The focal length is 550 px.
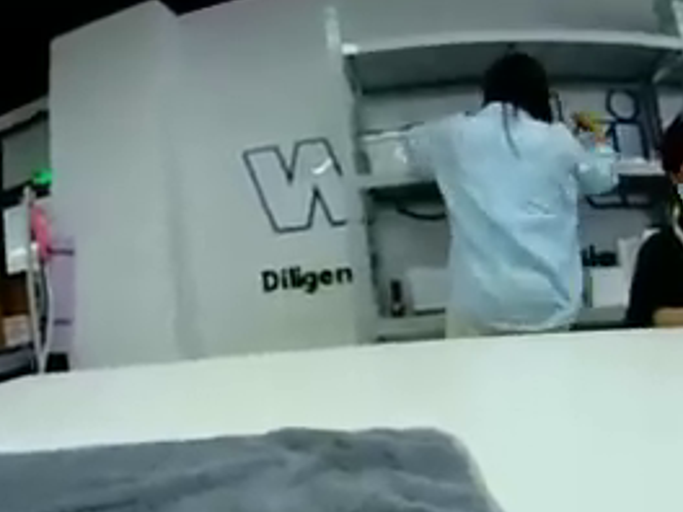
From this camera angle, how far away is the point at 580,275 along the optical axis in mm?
1635

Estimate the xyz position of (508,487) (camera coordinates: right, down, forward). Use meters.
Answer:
(0.091, 0.118, 0.264)

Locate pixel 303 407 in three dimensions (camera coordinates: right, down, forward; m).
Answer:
(-0.034, 0.140, 0.497)

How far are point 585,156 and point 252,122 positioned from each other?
5.556 feet

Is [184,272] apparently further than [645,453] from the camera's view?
Yes

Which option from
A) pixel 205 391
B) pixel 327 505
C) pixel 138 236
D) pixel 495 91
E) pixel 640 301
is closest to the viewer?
pixel 327 505

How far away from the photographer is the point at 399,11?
267.8 cm

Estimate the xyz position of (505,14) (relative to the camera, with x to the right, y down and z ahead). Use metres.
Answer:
(0.840, -1.294, 2.596)

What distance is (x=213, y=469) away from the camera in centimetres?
30.1

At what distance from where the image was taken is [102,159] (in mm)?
2661

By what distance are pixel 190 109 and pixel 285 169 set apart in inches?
24.81

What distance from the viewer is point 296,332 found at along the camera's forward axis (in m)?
2.682

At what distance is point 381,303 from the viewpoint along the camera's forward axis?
2.530 metres

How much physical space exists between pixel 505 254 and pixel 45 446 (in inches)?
55.58

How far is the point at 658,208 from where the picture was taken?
2.414 meters

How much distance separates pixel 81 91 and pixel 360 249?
182.0 cm

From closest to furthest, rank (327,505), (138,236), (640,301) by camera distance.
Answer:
(327,505), (640,301), (138,236)

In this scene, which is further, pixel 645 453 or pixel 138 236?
pixel 138 236

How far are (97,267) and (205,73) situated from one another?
3.826 ft

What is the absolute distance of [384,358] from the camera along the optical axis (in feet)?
2.594

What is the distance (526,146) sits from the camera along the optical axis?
1.591 m

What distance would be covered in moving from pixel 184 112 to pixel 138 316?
3.620 ft

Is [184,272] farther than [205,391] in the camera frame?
Yes
